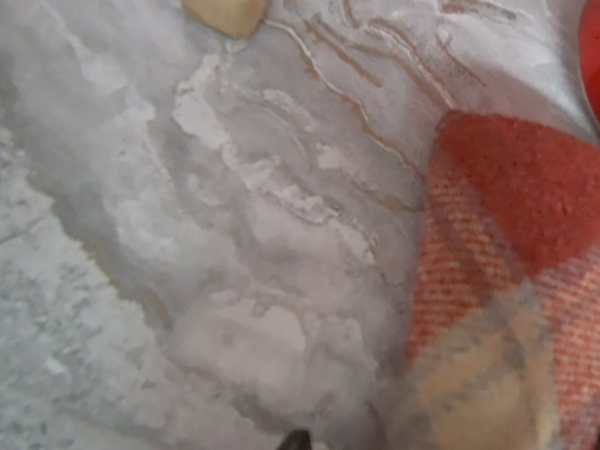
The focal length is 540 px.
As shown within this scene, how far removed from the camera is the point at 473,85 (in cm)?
13.1

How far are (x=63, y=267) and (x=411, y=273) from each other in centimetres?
6.6

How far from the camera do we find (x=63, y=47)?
12.0 cm

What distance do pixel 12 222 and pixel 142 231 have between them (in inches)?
0.80

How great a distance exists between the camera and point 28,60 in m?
0.119

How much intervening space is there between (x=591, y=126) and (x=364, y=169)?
67mm

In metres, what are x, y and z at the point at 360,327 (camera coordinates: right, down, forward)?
(0.014, 0.020, 0.120)

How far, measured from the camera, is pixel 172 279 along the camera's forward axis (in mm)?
117

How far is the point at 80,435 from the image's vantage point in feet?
0.368

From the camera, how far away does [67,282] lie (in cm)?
11.5

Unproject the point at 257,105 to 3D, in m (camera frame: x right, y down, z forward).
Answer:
(-0.008, -0.025, 0.123)

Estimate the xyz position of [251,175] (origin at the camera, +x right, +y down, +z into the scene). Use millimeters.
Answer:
(-9, -10, 121)

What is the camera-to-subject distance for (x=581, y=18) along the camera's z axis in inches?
5.06

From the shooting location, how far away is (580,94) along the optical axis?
0.444ft

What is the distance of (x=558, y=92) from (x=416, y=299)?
67 mm

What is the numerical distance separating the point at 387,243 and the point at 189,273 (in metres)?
0.040

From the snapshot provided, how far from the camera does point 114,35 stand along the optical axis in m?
0.121
